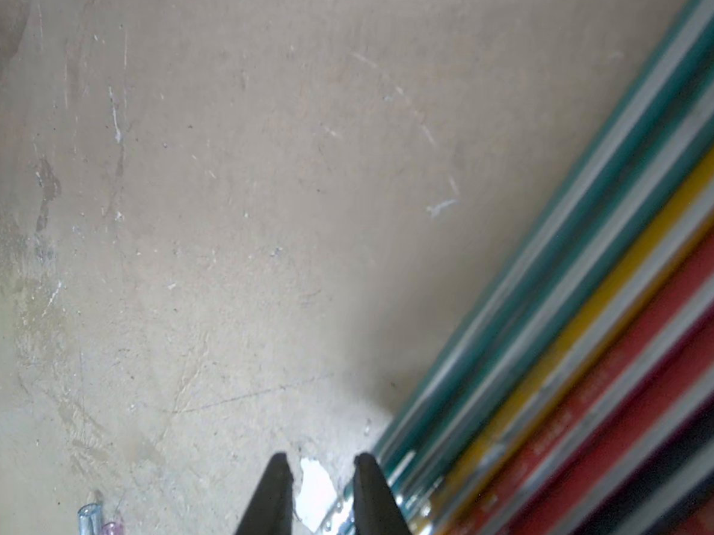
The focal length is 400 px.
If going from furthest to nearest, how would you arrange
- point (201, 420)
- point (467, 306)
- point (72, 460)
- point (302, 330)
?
point (72, 460) > point (201, 420) > point (302, 330) > point (467, 306)

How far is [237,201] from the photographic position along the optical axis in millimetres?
136

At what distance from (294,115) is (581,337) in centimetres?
9.2

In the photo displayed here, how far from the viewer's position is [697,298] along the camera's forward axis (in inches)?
2.92

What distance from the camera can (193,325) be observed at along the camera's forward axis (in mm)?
153

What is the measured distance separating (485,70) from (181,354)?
5.52 inches

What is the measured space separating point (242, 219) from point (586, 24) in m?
0.104

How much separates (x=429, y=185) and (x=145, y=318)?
5.38 inches

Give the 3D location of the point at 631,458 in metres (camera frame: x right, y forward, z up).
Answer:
(0.049, 0.080, -0.032)

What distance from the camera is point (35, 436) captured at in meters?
0.246

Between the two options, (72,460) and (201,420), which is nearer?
(201,420)

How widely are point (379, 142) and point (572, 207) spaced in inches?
1.87

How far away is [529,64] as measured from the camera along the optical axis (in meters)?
0.087

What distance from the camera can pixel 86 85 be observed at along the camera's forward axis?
189mm

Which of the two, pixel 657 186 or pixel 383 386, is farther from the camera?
pixel 383 386

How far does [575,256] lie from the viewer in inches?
3.30

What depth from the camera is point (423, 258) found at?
0.103m

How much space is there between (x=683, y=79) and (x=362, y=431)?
0.099 m

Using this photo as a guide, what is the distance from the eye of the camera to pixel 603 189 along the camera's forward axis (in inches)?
3.17

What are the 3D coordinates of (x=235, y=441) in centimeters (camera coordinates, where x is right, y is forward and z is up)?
(-4.4, 14.4, -5.8)

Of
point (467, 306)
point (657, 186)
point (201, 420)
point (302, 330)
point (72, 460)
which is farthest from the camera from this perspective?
point (72, 460)

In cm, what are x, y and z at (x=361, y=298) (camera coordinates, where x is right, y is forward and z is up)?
(0.1, 11.3, -0.8)

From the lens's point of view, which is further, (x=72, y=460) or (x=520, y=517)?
(x=72, y=460)
